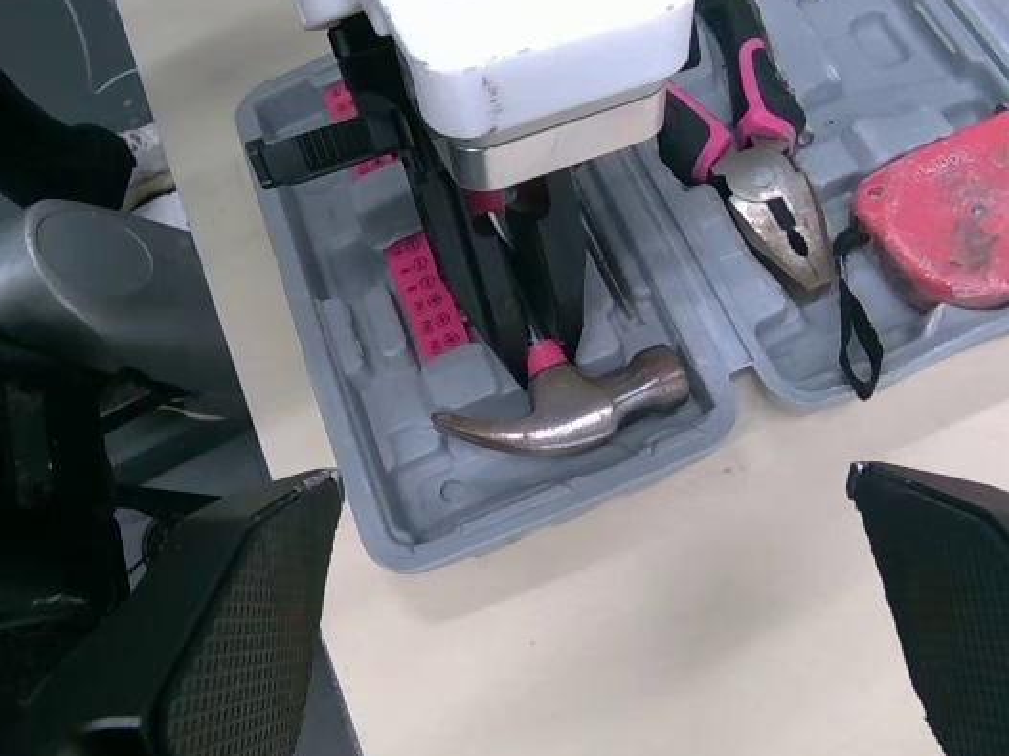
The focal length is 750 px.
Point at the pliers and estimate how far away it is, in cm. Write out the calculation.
Pixel: (764, 192)
Opposite edges: (684, 184), (805, 126)
Size in pixels = √((805 − 684)² + (184 − 126)²) = 134 px
True size ≈ 4.4 cm
Distance = focal length × true size ÷ size in pixels = 750 × 4.4 ÷ 134 = 24.6 cm
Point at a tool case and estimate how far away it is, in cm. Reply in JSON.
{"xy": [896, 58], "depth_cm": 26.0}
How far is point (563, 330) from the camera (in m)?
0.225
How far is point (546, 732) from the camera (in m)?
0.220
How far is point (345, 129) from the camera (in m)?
0.198
